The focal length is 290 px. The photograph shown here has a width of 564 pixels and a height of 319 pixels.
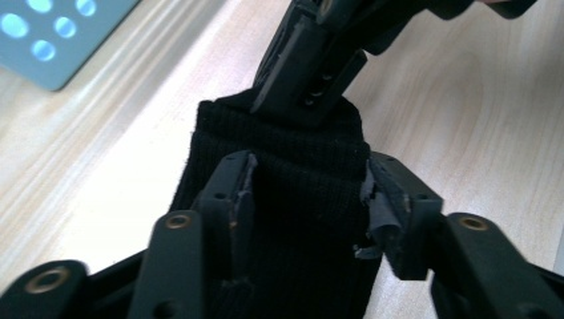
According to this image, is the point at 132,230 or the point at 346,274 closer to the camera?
the point at 346,274

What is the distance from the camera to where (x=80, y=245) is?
0.418ft

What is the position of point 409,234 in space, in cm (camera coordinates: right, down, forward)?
(2.9, 1.7, 6.7)

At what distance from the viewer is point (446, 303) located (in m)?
0.06

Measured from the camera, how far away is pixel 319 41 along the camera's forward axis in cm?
8.6

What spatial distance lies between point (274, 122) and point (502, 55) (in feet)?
0.45

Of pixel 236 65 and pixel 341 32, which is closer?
pixel 341 32

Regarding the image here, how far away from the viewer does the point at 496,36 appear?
0.508 feet

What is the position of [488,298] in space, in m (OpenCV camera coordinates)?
(0.034, 0.023, 0.047)

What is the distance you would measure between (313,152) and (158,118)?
87 millimetres

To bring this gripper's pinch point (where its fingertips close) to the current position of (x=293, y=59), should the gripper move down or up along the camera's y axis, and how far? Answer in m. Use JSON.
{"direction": "up", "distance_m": 0.039}

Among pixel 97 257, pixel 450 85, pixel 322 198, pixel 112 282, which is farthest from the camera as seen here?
pixel 450 85

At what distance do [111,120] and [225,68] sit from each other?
0.211 feet

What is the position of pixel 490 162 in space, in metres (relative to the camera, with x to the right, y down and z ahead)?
(0.097, 0.001, 0.133)

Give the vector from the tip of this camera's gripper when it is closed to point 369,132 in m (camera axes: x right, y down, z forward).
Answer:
(0.033, -0.021, 0.026)

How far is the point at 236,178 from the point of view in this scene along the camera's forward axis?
0.246 feet

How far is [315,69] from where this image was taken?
0.09 metres

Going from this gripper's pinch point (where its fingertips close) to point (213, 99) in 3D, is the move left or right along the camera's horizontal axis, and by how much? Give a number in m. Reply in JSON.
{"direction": "left", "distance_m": 0.045}

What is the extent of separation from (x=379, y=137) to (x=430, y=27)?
0.244 ft

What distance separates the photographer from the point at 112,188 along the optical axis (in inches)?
5.33

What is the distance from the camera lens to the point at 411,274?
0.07 m

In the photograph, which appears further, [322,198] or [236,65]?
[236,65]

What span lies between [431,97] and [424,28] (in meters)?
0.04

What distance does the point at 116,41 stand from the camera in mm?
162

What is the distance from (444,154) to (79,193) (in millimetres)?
173

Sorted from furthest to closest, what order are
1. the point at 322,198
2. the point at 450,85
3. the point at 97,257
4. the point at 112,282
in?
the point at 450,85 → the point at 97,257 → the point at 322,198 → the point at 112,282

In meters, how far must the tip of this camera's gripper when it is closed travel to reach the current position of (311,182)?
0.03
